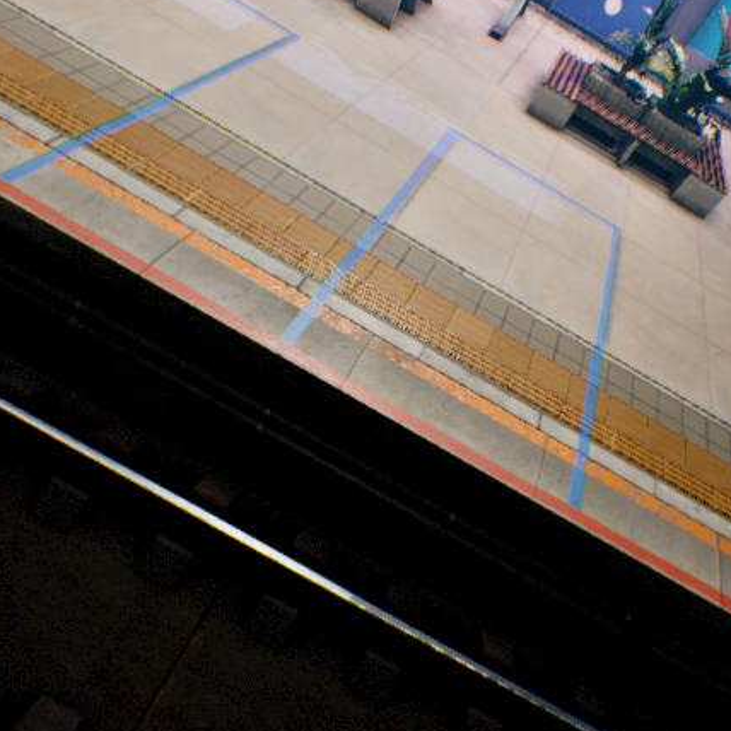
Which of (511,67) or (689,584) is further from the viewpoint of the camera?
(511,67)

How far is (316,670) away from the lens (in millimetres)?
4511

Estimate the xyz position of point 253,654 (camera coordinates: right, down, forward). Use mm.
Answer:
(-907, 2377, 4439)

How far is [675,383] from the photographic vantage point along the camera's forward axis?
6607 millimetres

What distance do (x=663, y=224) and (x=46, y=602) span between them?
10.2 meters

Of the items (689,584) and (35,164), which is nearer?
(689,584)

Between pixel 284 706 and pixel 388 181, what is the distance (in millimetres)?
5928

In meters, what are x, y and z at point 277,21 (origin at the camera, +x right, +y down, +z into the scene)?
(-1.36, -5.43, 8.97)

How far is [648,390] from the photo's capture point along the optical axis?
6.37 meters

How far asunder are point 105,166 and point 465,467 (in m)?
4.55

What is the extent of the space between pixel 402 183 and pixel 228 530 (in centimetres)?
489

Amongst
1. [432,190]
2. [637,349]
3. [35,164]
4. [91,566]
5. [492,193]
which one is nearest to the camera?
[91,566]

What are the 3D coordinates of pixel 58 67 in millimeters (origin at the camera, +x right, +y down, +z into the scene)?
(-3342, -3259, 6325)

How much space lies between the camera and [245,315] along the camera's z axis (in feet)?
16.5

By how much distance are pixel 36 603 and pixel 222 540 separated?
1.40 meters

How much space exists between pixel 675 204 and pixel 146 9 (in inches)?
367

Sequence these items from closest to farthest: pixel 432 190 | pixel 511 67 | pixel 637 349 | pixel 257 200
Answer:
pixel 257 200
pixel 637 349
pixel 432 190
pixel 511 67

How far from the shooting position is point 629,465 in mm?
5470

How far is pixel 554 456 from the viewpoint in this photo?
17.1ft

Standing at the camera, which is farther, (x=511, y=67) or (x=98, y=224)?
(x=511, y=67)

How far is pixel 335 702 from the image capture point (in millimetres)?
4403

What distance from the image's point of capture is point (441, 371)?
540 centimetres

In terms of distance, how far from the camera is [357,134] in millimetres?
7661
